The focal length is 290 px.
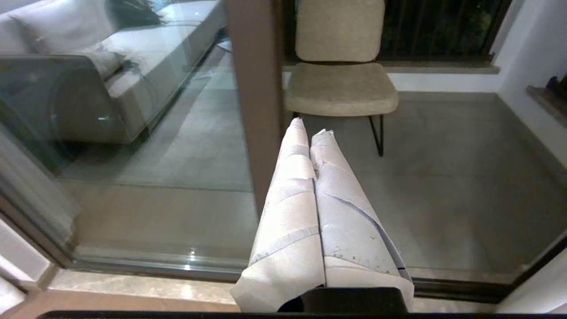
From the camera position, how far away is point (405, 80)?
206.0 centimetres

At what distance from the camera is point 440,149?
67.59 inches

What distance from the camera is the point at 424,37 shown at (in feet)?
6.309

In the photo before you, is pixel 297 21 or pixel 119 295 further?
pixel 297 21

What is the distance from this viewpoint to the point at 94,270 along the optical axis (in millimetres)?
1183

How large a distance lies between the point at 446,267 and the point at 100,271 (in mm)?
1443

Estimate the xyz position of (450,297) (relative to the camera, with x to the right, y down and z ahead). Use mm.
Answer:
(669, 528, 1123)

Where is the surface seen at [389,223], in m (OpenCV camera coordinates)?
(0.514, 0.281, 1.371)

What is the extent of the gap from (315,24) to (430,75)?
0.921 metres

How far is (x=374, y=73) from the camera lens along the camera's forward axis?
169.6 cm

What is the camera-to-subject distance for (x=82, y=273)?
3.910 ft

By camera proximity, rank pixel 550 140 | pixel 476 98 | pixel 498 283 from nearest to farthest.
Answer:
pixel 498 283
pixel 550 140
pixel 476 98

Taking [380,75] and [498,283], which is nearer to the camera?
[498,283]

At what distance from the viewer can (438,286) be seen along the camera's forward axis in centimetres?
113.7

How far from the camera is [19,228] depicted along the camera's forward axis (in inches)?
39.85

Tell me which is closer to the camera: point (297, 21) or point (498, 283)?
point (498, 283)

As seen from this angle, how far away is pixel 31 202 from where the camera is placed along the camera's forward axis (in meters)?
0.971

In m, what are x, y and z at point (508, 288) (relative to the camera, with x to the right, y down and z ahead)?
(0.871, 0.473, 1.084)

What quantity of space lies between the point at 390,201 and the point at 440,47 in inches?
48.94

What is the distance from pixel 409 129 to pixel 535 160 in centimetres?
68.9

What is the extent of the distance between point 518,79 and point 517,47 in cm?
21.2

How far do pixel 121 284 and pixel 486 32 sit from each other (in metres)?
2.518

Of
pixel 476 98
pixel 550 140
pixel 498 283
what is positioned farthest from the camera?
pixel 476 98
